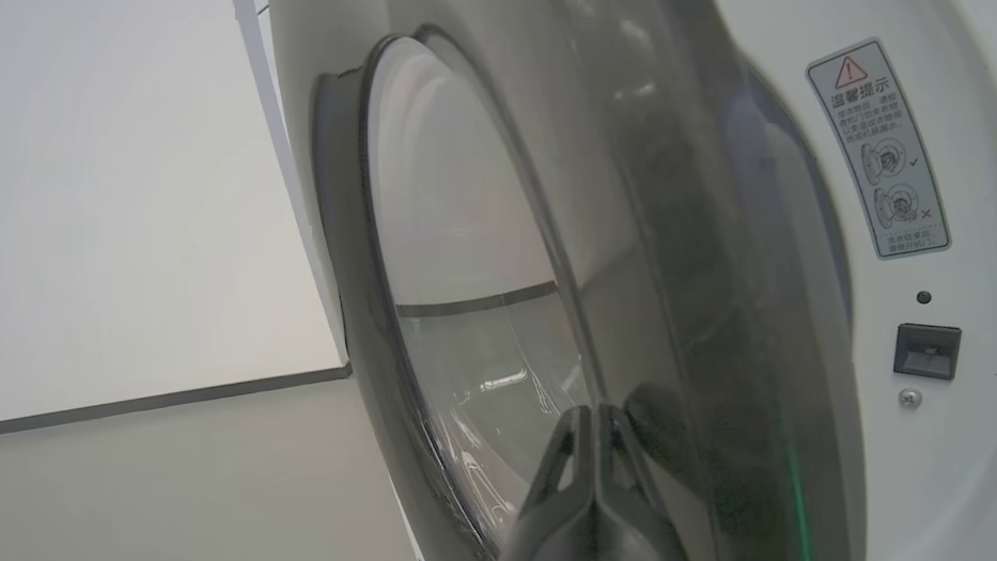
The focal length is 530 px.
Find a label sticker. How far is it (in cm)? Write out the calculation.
Pixel: (855, 81)
Endpoints: (843, 51), (921, 251)
Size in the image = √((921 - 843)² + (251 - 51)²) = 215 px
Physical size ≈ 7.4 cm
Distance from the camera = focal length · physical size / size in the image = 530 · 7.4 / 215 = 18.2 cm
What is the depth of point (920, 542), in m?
0.216
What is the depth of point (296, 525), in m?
0.880
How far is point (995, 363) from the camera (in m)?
0.178
